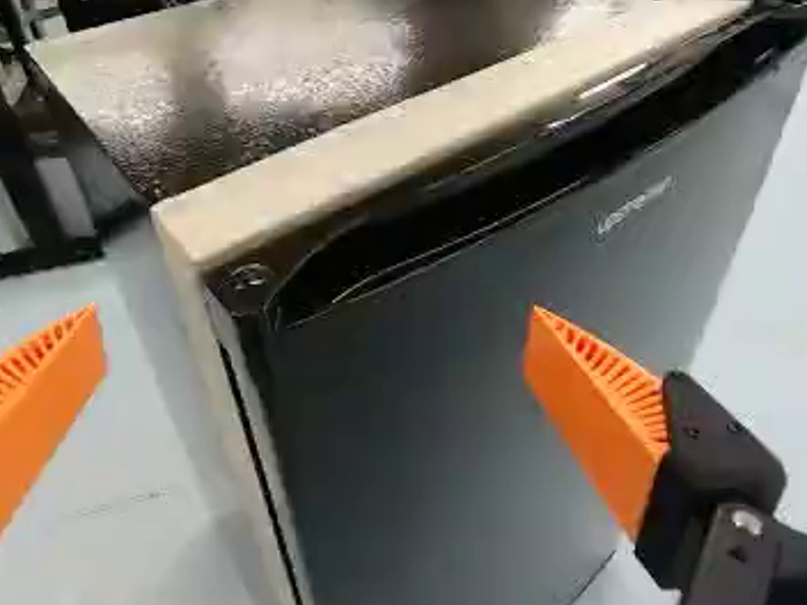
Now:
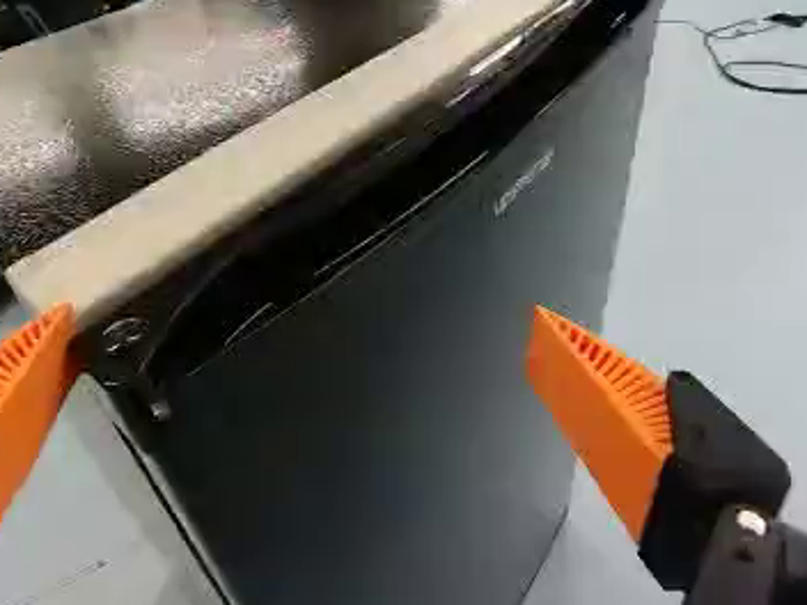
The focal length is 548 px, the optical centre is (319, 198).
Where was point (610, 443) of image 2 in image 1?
on the gripper
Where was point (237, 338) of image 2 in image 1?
[341, 301]
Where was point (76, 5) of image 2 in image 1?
out of view
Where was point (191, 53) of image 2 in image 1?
[318, 37]
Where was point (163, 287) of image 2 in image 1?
[283, 245]
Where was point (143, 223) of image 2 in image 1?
[268, 186]
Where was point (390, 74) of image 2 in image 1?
[512, 81]
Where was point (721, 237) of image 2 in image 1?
out of view
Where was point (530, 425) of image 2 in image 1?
hidden
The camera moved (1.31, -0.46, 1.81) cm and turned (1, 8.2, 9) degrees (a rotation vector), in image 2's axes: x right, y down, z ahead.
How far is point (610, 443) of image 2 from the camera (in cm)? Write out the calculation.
Same point in image 1: it moves with the camera, so can't triangulate
Depth ≈ 13.4 cm
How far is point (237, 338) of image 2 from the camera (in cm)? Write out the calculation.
Same point in image 1: (341, 301)
Lens distortion: small
With the camera's turn undone = (341, 301) rotated by (-1, -8.2, -9) degrees = (279, 313)
Parallax in x = 279 - 237 = 42 px
Pixels from centre = 279 - 319 = -40 px
Depth = (focal length × move right - pixels from centre × move ahead) / parallax = (548 × 1.31 - (-40) × 1.81) / 42 = (717.88 - (-72.4)) / 42 = 790.28 / 42 = 18.8 cm
